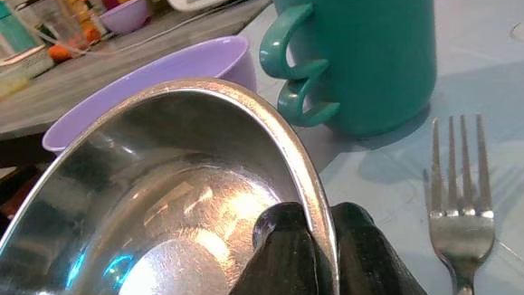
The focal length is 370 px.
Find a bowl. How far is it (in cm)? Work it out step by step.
Position in the image: (129, 15)
Edge pixels: (107, 27), (147, 7)
Size in the image = sqrt((147 - 107)**2 + (27 - 7)**2) = 45 px
Actual size ~ 12.0 cm
Distance = focal length * actual size / size in the image = 370 * 12.0 / 45 = 98.7 cm
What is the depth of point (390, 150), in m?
0.195
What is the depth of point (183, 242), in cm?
15.0
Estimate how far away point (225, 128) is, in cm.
12.8
